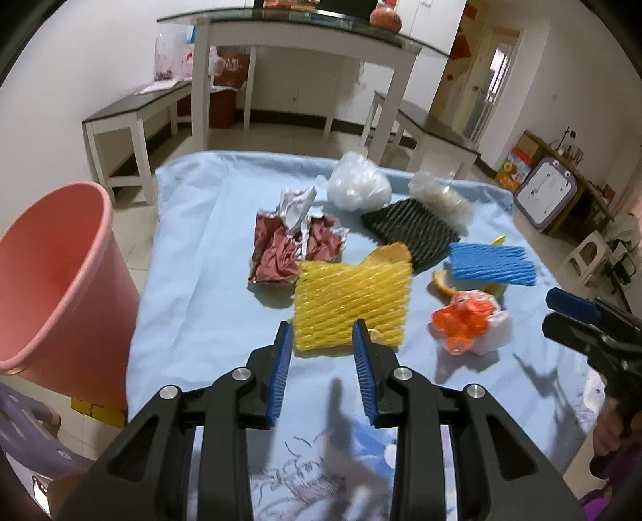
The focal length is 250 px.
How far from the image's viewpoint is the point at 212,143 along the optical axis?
1.303 metres

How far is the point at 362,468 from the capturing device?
4.18 inches

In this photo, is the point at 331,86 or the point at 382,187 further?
the point at 331,86

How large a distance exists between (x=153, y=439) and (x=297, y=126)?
1989mm

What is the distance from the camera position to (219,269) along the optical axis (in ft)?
0.580

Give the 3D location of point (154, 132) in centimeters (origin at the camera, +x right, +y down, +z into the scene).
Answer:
(-106.3, -83.5, 113.2)

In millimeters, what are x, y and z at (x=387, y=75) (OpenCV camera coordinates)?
(490, -1422, 1405)

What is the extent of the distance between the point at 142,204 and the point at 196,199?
0.940 metres

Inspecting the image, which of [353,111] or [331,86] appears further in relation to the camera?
[353,111]

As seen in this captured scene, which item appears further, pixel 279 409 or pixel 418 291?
pixel 418 291

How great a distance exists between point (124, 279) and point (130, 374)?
11.9 centimetres

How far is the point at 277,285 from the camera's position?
0.591 feet

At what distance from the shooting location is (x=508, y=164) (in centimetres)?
189.8

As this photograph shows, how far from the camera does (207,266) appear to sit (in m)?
0.175

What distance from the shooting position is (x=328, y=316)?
0.481 feet

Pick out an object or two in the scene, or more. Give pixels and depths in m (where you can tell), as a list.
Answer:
- blue cloth [305,477]
- red bag [231,66]: 1.150 m
- red box [518,165]: 1.777 m

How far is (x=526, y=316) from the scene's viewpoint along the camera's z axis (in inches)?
8.10

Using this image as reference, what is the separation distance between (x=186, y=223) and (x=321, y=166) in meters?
0.167
